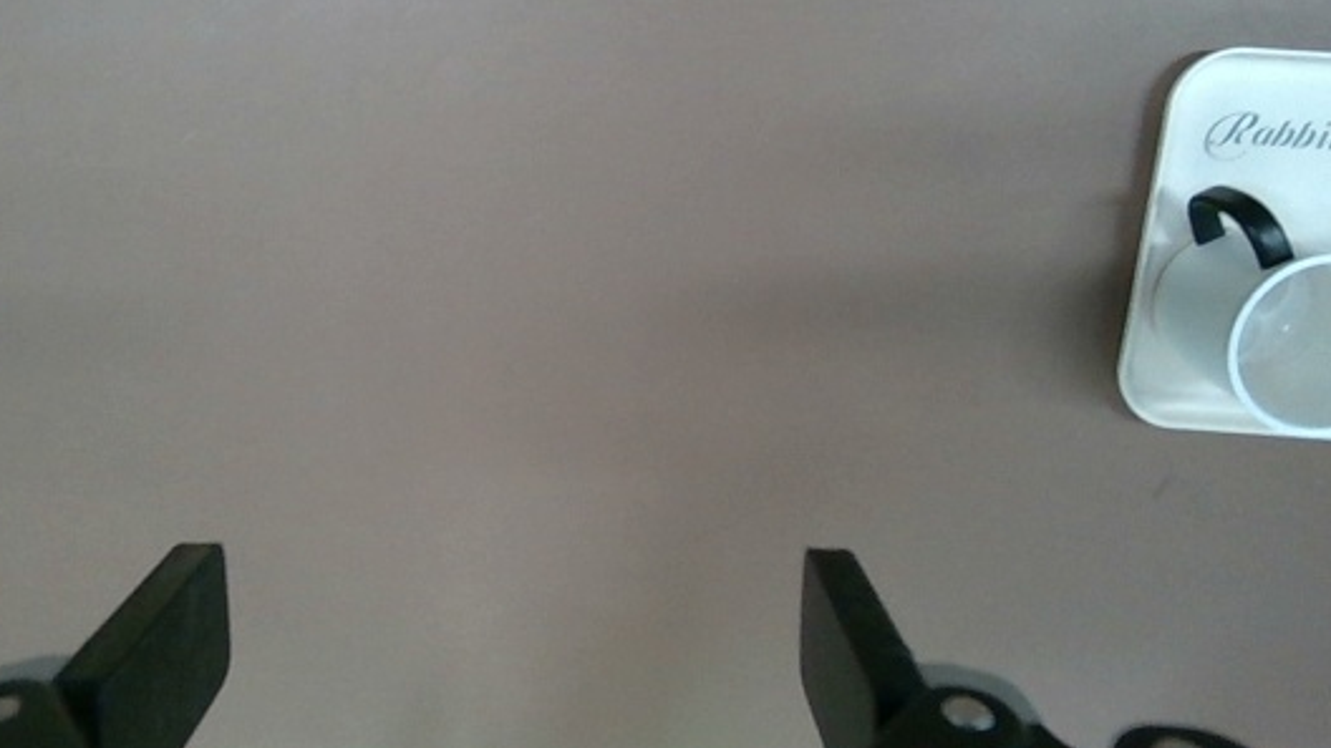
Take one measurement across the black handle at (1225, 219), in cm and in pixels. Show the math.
Real span ≈ 5.5 cm
Endpoints: (1188, 205), (1289, 244)
Span in pixels = √((1289 - 1188)² + (244 - 205)²) = 108 px
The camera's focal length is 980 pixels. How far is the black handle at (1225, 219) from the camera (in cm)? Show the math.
Depth = focal length · real span / span in pixels = 980 · 5.5 / 108 = 49.9 cm
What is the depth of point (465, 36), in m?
0.562
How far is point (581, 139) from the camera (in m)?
0.570
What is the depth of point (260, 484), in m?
0.628
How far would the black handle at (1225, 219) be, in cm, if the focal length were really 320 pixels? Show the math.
Depth = focal length · real span / span in pixels = 320 · 5.5 / 108 = 16.3 cm
